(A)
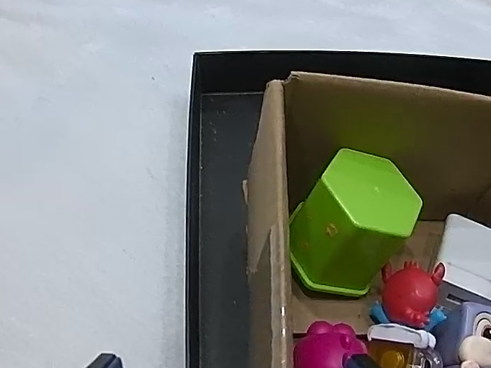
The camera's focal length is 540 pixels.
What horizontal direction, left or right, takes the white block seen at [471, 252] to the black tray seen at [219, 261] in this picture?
left
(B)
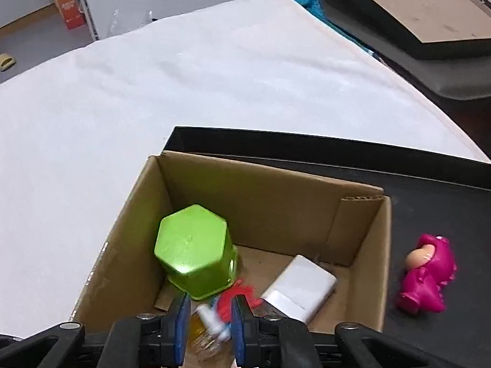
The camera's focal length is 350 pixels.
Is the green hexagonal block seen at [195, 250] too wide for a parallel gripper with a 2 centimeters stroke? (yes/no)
yes
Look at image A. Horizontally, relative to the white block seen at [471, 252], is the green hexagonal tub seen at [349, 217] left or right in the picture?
left
